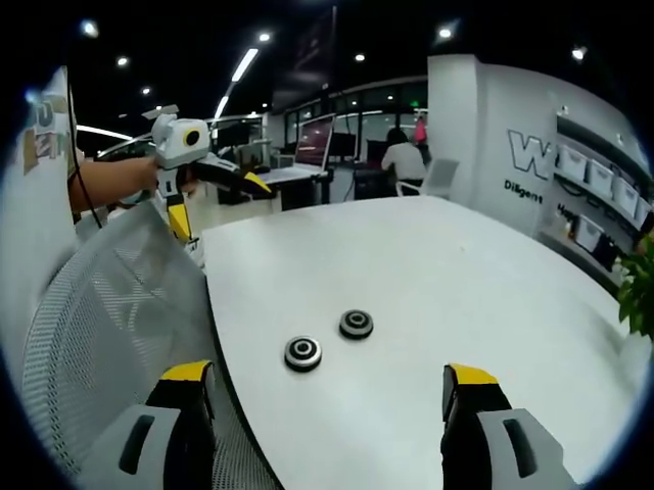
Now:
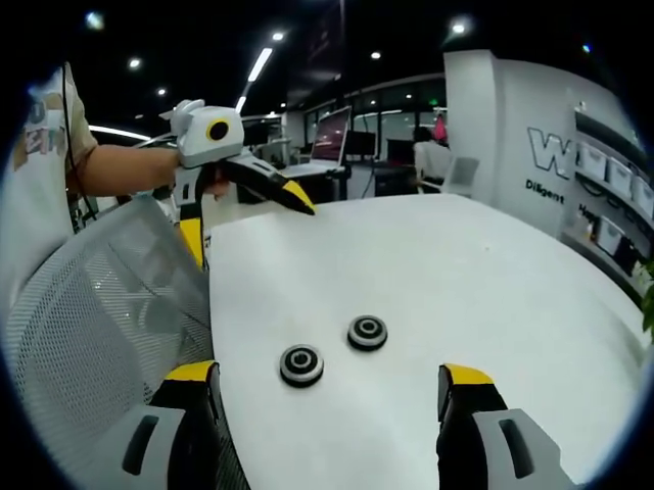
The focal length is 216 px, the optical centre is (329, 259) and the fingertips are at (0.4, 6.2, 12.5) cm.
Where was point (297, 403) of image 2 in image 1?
[302, 387]
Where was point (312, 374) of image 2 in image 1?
[313, 360]
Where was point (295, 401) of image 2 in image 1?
[300, 385]
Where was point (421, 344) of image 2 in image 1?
[404, 334]
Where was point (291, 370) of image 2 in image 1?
[295, 356]
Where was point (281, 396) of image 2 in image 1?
[287, 380]
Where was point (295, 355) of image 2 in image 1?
[298, 344]
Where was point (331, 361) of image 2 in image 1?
[326, 349]
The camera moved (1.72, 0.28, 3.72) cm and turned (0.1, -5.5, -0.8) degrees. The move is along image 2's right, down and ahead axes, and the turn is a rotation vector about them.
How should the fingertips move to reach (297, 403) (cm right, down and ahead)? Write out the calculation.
In image 1: (302, 387)
Lens distortion: significant, but it mostly cancels in the depth
With the camera's turn undone = (302, 387) rotated by (-0.1, 5.5, 0.8) degrees = (321, 386)
Parallax in x = 321 − 297 = 24 px
Pixels from centre = 321 − 329 = -8 px
Depth = (focal length × move right − pixels from centre × move ahead) / parallax = (216 × 1.72 − (-8) × 3.72) / 24 = (371.52 − (-29.76)) / 24 = 401.28 / 24 = 16.7 cm
Right of the camera ≈ -3.0 cm
Down from the camera ≈ 13.5 cm
From the fingertips = (right, down, depth) − fingertips = (-3.0, 13.5, 16.7) − (0.4, 6.2, 12.5) = (-3.4, 7.3, 4.2) cm
If I closed now, would that point be between the fingertips? no
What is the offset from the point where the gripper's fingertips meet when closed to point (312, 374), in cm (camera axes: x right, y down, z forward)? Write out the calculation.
In image 1: (313, 360)
Lens distortion: small
With the camera's turn undone = (313, 360) rotated by (-0.1, 5.5, 0.8) degrees = (332, 360)
Parallax in x = 332 − 312 = 20 px
Pixels from centre = 332 − 329 = 3 px
Depth = (focal length × move right − pixels from centre × move ahead) / parallax = (216 × 1.72 − 3 × 3.72) / 20 = (371.52 − 11.16) / 20 = 360.36 / 20 = 18.0 cm
Right of the camera ≈ -1.6 cm
Down from the camera ≈ 10.6 cm
From the fingertips = (right, down, depth) − fingertips = (-1.6, 10.6, 18.0) − (0.4, 6.2, 12.5) = (-2.0, 4.4, 5.5) cm
If I closed now, would that point be between the fingertips? no
